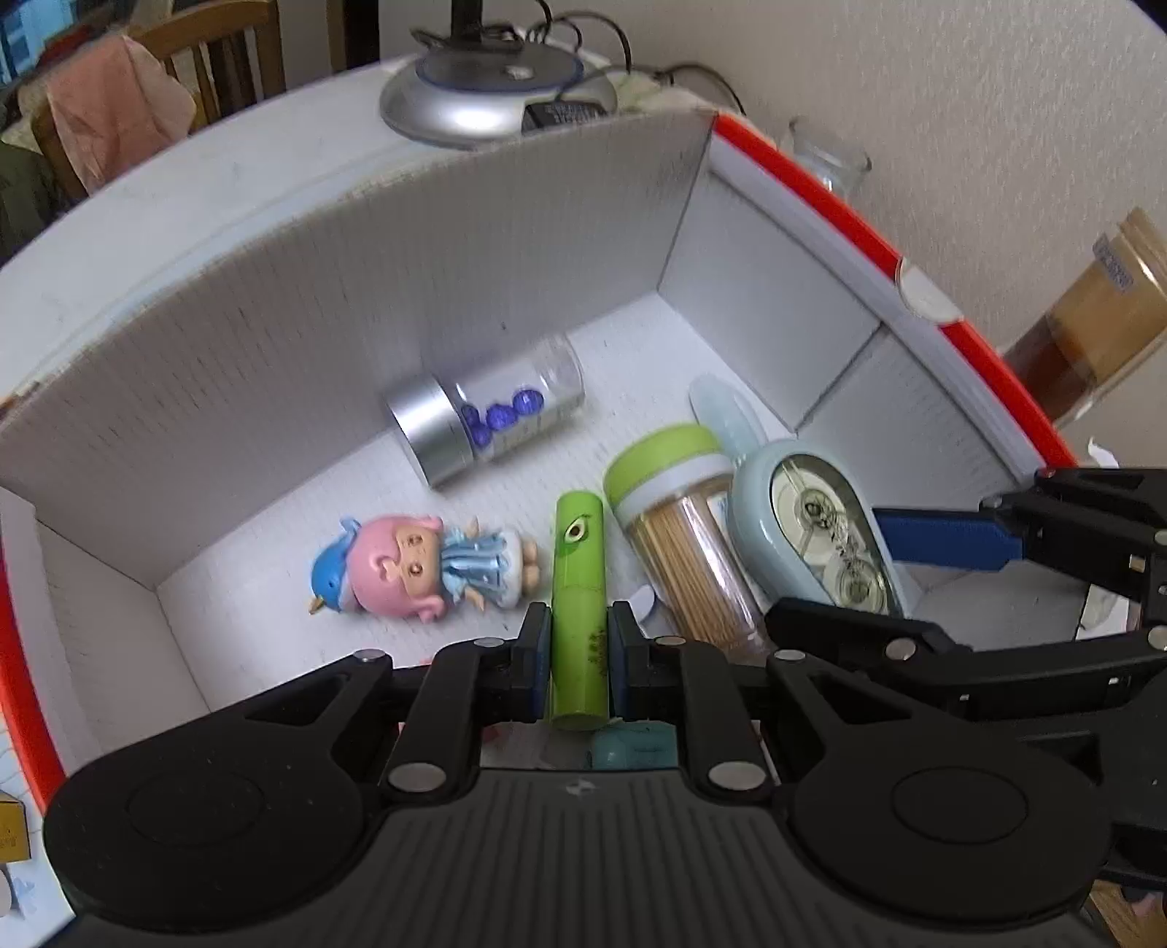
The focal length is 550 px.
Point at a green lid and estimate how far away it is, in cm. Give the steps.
Position in the image: (670, 445)
Endpoints: (604, 485), (709, 431)
Size in the image = sqrt((709 - 604)**2 + (485 - 431)**2) = 118 px
Physical size ~ 4.0 cm
Depth = focal length * physical size / size in the image = 550 * 4.0 / 118 = 18.6 cm
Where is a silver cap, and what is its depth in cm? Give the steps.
Position in the image: (431, 432)
Endpoints: (405, 383), (454, 474)
Size in the image = sqrt((454 - 405)**2 + (474 - 383)**2) = 103 px
Physical size ~ 3.6 cm
Depth = focal length * physical size / size in the image = 550 * 3.6 / 103 = 19.2 cm
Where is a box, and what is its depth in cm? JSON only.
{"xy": [184, 462], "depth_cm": 14.0}
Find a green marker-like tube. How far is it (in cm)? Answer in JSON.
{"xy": [577, 584], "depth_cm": 15.7}
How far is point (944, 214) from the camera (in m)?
0.337
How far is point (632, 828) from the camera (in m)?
0.051
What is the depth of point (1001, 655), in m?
0.078
